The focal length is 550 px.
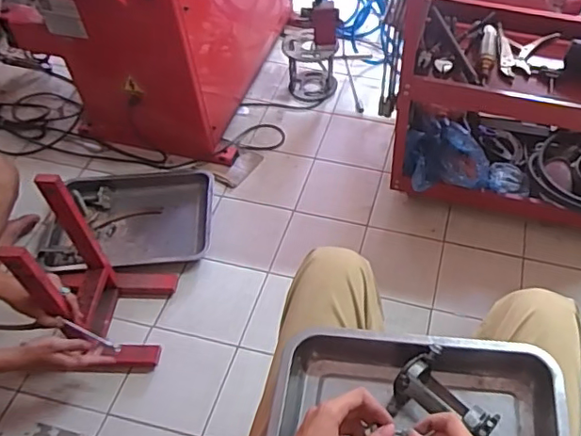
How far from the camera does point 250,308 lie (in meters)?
1.39

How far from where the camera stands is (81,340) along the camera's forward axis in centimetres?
119.2

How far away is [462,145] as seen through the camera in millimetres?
1431

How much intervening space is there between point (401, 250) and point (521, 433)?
2.790 ft

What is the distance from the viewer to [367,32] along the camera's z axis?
7.018ft

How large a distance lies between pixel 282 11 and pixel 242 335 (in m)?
1.49

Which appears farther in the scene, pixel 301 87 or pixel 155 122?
pixel 301 87

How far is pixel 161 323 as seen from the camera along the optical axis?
137.9 cm

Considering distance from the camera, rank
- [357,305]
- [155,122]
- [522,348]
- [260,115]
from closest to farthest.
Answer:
[522,348] → [357,305] → [155,122] → [260,115]

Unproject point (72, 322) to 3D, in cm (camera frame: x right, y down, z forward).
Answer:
(-44.0, 21.5, 120.4)

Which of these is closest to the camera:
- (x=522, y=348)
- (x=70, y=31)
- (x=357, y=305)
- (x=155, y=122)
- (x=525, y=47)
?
(x=522, y=348)

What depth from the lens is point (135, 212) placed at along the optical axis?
1.65 metres

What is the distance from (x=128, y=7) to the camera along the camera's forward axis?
135.8 centimetres

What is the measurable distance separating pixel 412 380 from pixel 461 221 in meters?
0.97

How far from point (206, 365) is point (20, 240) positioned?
2.238 ft

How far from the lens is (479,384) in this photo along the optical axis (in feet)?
2.09

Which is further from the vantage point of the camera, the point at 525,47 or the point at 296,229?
the point at 296,229

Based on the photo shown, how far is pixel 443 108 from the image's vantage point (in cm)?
150.3

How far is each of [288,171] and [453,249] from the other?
552 millimetres

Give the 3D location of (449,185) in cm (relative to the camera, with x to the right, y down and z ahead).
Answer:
(41.2, -8.5, 139.3)

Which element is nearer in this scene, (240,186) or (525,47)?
(525,47)

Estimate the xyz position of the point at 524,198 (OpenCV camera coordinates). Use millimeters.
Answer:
(622, -53, 1407)

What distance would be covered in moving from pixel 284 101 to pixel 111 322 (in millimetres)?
934
